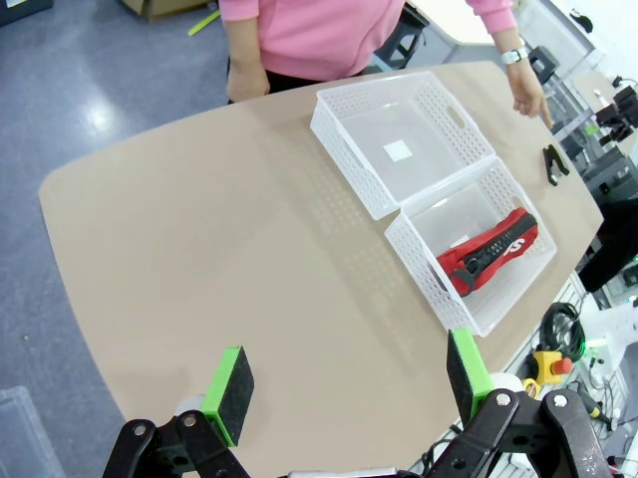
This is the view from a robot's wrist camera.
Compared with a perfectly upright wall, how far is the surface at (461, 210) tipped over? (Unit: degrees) 89
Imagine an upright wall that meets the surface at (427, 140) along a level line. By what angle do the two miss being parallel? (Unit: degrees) 90
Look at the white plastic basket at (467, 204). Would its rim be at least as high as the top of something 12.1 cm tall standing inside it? no
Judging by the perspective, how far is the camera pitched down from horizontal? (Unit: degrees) 60
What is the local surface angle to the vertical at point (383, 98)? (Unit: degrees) 11
